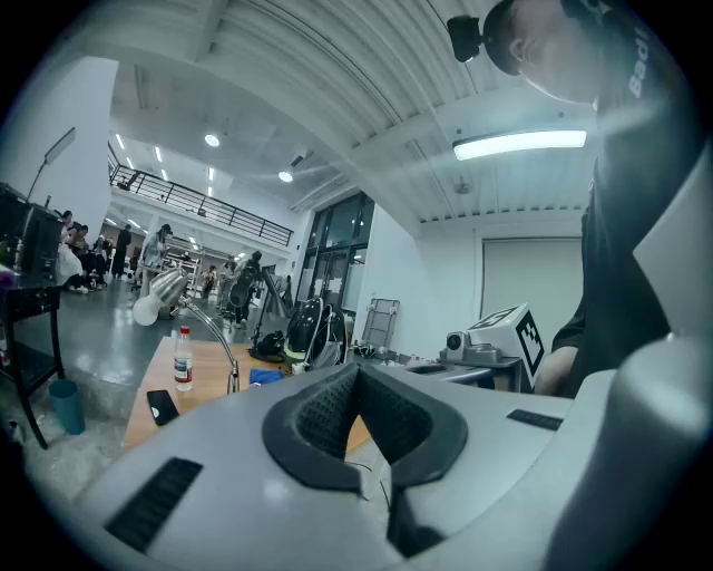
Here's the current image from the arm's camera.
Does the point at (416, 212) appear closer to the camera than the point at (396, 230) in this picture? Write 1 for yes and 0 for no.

1

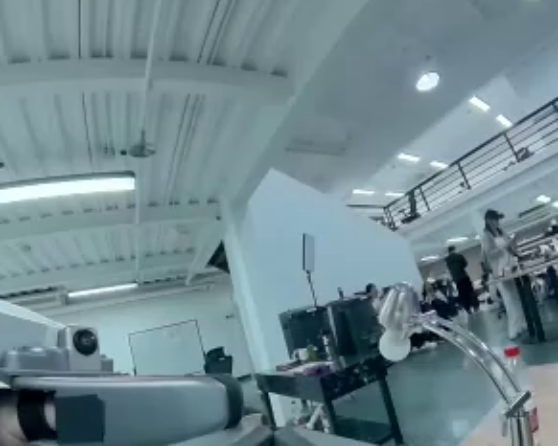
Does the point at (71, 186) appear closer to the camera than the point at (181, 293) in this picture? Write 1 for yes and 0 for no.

1

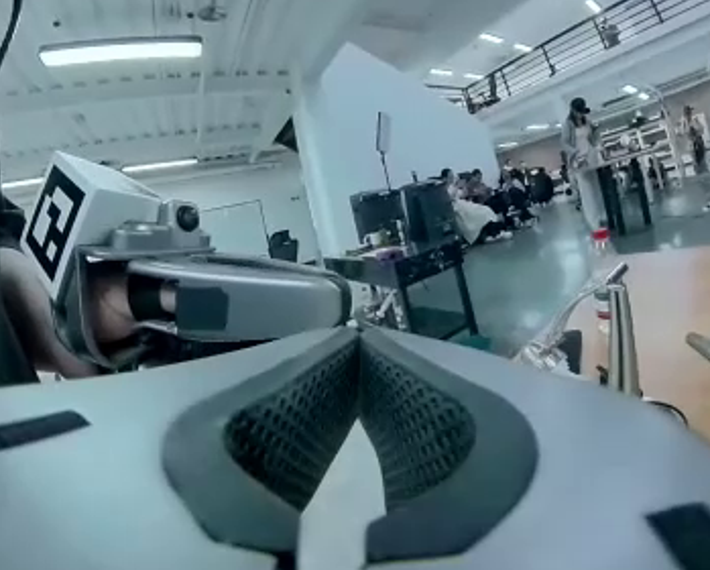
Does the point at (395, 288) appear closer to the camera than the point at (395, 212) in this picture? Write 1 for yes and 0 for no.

1

